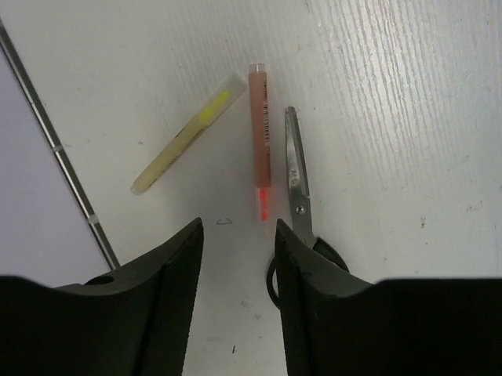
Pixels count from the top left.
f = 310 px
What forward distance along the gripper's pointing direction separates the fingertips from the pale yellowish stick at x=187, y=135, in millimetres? 88 millimetres
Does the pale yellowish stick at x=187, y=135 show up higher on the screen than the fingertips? Yes
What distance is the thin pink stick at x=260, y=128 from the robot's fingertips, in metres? 0.084 metres
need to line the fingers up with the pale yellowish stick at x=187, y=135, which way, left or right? Left
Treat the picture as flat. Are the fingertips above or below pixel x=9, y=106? Below
